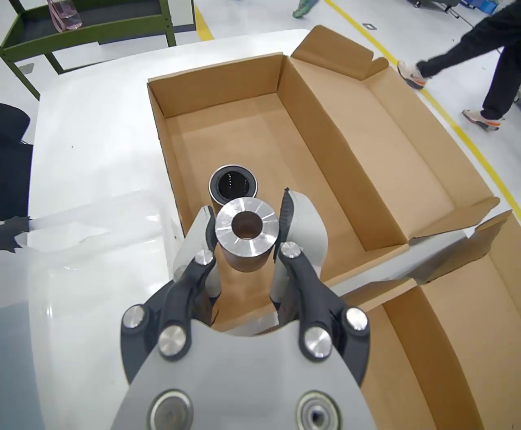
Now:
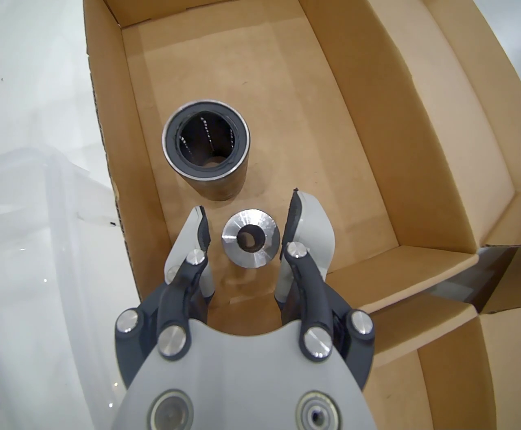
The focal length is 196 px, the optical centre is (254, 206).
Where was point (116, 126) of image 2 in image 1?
[174, 180]
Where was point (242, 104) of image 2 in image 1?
[247, 164]
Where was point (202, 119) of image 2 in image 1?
[228, 175]
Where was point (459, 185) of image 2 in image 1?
[386, 203]
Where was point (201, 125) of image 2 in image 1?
[227, 179]
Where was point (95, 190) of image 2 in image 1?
[146, 224]
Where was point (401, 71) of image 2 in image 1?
[342, 141]
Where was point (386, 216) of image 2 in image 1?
[353, 231]
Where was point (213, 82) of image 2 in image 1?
[227, 151]
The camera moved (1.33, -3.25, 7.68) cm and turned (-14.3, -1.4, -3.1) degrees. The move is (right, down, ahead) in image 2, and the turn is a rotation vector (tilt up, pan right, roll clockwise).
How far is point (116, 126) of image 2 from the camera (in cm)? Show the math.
Match in image 1: (174, 180)
Lens distortion: small
Without the rotation = (174, 180) rotated by (14.3, 1.4, 3.1) degrees = (177, 123)
Disparity in x = 177 - 116 = 61 px
Pixels from centre = 177 - 254 = -77 px
Depth = (focal length * move right - pixels from centre * move ahead) / disparity = (196 * 1.33 - (-77) * 7.68) / 61 = (260.68 - (-591.36)) / 61 = 852.04 / 61 = 14.0 cm
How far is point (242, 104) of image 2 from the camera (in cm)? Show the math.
Match in image 1: (247, 164)
Lens distortion: small
Without the rotation = (247, 164) rotated by (14.3, 1.4, 3.1) degrees = (255, 109)
Disparity in x = 255 - 242 = 13 px
Pixels from centre = 255 - 254 = 1 px
Depth = (focal length * move right - pixels from centre * move ahead) / disparity = (196 * 1.33 - 1 * 7.68) / 13 = (260.68 - 7.68) / 13 = 253 / 13 = 19.5 cm
